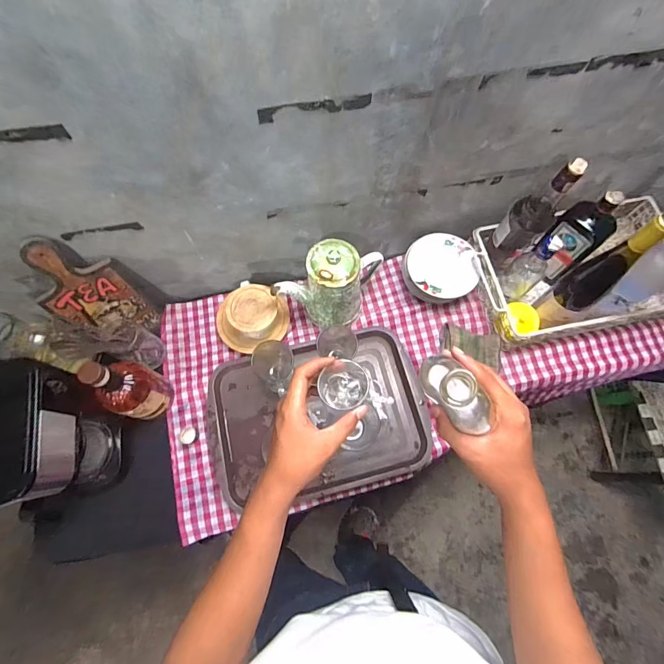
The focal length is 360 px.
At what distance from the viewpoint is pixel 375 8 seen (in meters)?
0.374

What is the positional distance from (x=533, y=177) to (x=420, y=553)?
128.1cm

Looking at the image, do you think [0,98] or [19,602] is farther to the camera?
[19,602]

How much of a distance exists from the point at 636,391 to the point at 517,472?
42.34 inches

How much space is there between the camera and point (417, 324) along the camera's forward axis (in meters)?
0.797

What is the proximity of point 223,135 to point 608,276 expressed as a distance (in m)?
0.639

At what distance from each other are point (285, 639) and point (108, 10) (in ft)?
2.042

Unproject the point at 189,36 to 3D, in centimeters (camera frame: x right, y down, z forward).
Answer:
(-14.4, -29.8, 36.4)

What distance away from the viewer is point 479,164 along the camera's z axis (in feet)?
2.059

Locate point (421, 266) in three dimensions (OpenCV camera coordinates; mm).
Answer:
(189, -139, 766)

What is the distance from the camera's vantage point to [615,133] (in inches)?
24.78

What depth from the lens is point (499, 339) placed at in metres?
0.751

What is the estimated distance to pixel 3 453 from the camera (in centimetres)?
59.7

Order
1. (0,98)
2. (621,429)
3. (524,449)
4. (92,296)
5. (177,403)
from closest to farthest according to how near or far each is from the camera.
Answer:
(524,449) → (0,98) → (92,296) → (177,403) → (621,429)

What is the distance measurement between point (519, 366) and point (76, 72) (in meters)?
0.830

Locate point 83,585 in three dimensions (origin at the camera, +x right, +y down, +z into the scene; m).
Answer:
(-0.858, 0.873, 1.246)

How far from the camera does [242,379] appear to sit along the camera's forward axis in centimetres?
77.6

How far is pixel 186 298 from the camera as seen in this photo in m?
0.831

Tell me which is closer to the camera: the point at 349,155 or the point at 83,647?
the point at 349,155

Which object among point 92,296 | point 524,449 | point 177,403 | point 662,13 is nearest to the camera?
point 524,449

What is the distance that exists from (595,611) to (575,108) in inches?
64.92

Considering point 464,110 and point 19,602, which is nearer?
point 464,110

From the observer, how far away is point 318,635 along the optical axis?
0.368 metres
